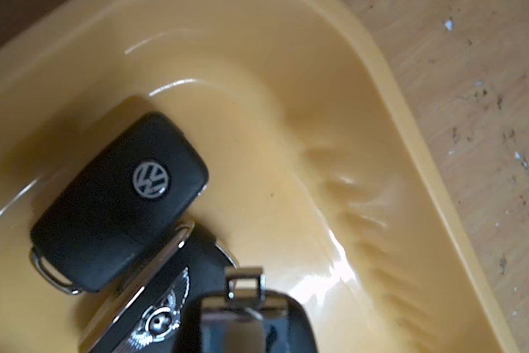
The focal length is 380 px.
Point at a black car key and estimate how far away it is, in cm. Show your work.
Location: (109, 220)
Endpoints: (47, 278), (189, 143)
Span in the image = sqrt((189 - 47)^2 + (278 - 143)^2) = 196 px
Physical span: about 7.2 cm
Depth = focal length * physical span / span in the image = 380 * 7.2 / 196 = 14.0 cm
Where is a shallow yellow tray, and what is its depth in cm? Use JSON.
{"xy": [236, 52], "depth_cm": 12.8}
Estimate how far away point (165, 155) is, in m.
0.129
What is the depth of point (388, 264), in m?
0.169
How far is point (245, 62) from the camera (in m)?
0.133
